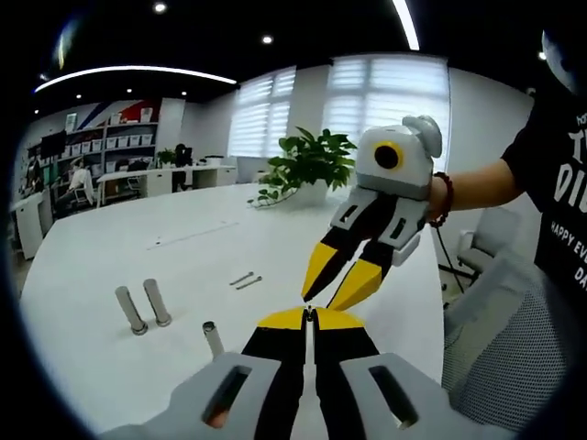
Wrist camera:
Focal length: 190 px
Let me check the distance from point (345, 58) to point (337, 149). I need it in m. Just the number. 2.664
how far behind point (247, 351), depth-wise, is point (202, 305)? I need it in m. Just the number. 0.173
Point (345, 58) is how far from the camera? I need it in m. Just the number. 2.165
How far into the scene is point (337, 149), counting from the camera? I need it in m. Just the number. 0.814
If I'm looking through this camera, how far away is point (181, 138)? I need it in m. Just the number. 4.152
